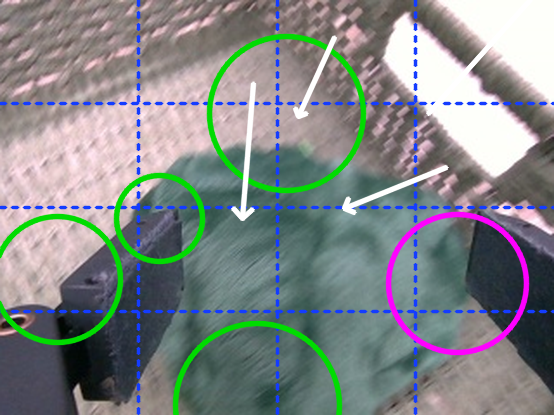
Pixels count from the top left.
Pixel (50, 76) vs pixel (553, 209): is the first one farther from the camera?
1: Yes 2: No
1

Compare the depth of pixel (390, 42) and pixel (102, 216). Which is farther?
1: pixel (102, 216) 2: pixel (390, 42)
1

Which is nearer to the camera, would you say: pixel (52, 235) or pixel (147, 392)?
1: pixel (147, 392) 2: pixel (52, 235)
1

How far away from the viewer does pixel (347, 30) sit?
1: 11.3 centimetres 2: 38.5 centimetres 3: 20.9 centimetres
3

